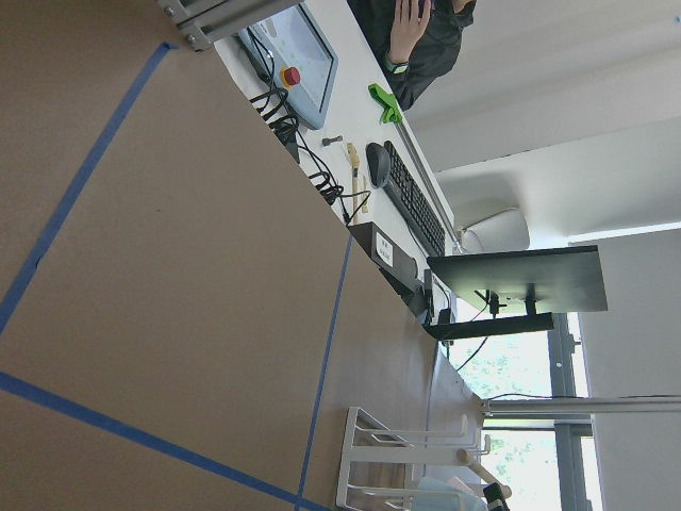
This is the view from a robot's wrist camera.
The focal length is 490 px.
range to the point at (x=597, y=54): 213.7 cm
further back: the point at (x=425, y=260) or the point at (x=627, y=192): the point at (x=627, y=192)
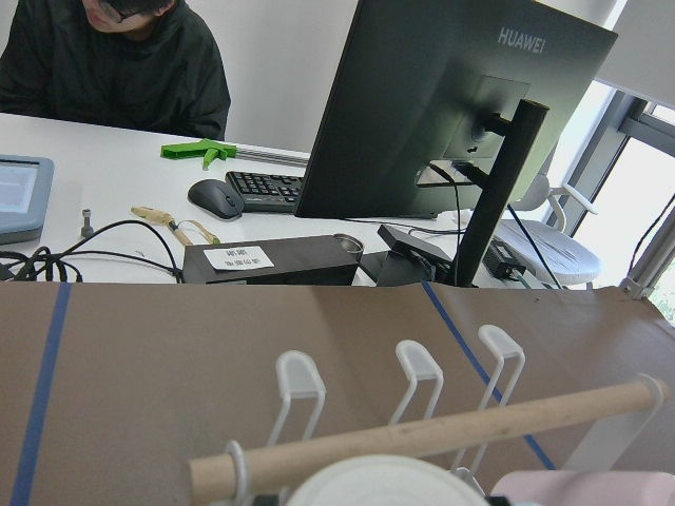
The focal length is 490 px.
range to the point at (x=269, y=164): 108.6 cm
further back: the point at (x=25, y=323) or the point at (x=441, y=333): the point at (x=441, y=333)
